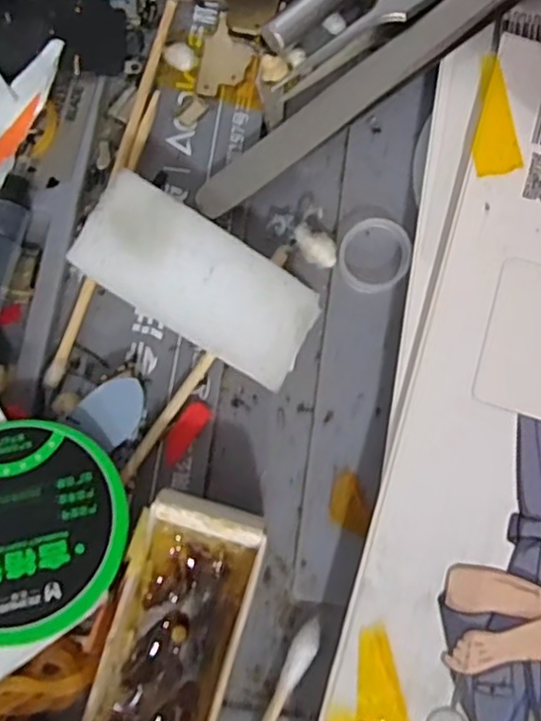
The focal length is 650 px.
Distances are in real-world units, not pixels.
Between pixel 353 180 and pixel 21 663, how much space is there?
0.369ft

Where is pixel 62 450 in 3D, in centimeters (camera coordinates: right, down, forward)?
(-3.8, 1.5, 12.7)

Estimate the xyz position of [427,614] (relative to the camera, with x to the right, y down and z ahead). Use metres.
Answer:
(0.029, 0.044, 0.124)

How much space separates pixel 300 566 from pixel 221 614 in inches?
0.74

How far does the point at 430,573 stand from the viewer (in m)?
0.125

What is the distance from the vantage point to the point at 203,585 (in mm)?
127

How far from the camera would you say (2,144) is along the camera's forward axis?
0.139m

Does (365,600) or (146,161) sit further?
(146,161)

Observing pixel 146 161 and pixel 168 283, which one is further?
pixel 146 161

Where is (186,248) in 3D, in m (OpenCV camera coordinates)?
(-0.016, -0.022, 0.122)

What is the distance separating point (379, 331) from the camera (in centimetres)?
13.8

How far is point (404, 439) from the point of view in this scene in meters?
0.127

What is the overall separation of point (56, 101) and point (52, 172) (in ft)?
0.055

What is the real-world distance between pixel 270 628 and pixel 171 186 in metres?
0.094

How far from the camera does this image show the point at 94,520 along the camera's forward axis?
0.126 metres

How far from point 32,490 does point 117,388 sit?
0.077ft

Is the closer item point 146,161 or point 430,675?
point 430,675

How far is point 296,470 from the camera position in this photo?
0.137 m

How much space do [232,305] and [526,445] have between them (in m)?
0.062

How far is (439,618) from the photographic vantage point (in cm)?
12.4

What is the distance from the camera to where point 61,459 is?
126 mm
